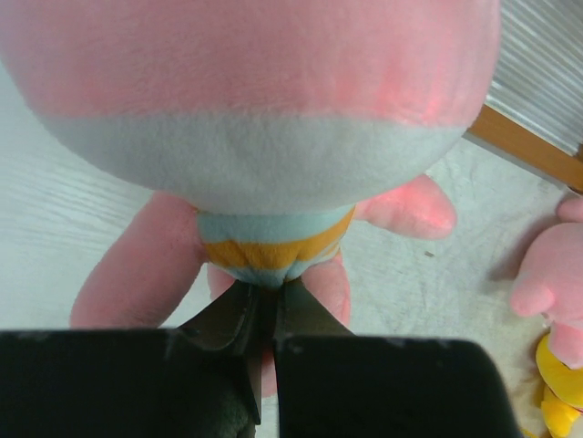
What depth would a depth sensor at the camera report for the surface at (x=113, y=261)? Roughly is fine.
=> 10 cm
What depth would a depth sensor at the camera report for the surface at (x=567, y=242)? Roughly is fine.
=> 31 cm
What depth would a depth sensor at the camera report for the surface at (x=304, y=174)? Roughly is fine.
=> 7 cm
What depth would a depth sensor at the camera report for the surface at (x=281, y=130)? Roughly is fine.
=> 6 cm
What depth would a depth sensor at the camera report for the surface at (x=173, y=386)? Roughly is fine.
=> 4 cm
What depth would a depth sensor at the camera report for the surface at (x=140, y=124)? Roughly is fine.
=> 6 cm
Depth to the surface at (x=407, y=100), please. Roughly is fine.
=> 6 cm
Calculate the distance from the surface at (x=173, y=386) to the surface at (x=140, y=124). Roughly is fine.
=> 4 cm
